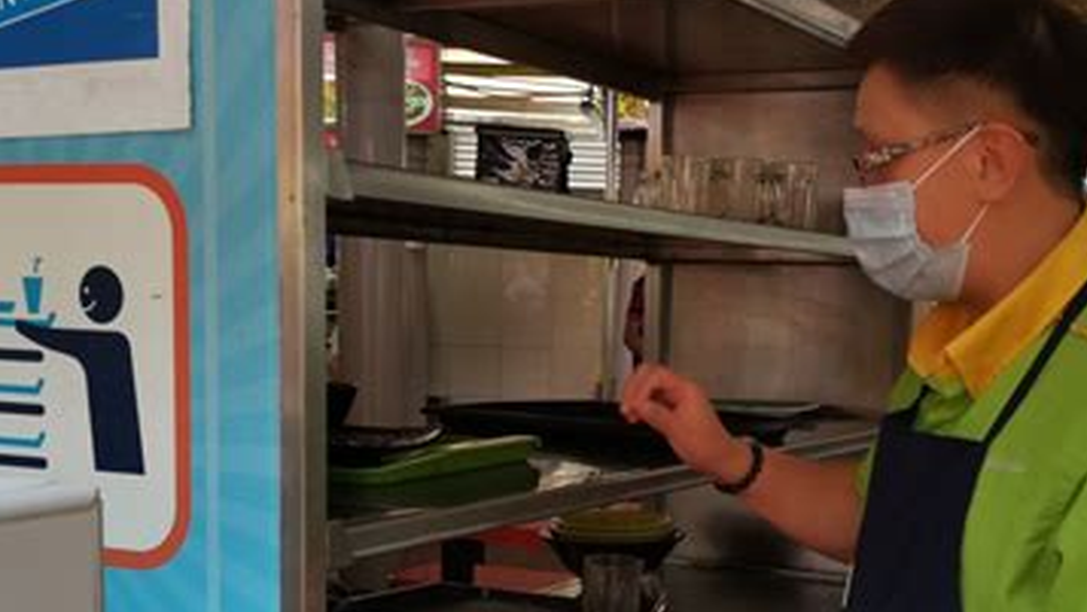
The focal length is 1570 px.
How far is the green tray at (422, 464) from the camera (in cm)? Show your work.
Edges: (329, 478), (538, 443)
Actual size ≈ 25.0 cm
Size in pixels = sqrt((538 - 329)^2 + (478 - 443)^2) = 212 px
Depth = focal length * actual size / size in pixels = 1570 * 25.0 / 212 = 185.1 cm
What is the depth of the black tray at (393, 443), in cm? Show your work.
Edges: (328, 437), (443, 436)
Actual size ≈ 13.5 cm
Size in pixels = sqrt((443 - 328)^2 + (437 - 436)^2) = 115 px
Depth = focal length * actual size / size in pixels = 1570 * 13.5 / 115 = 184.3 cm
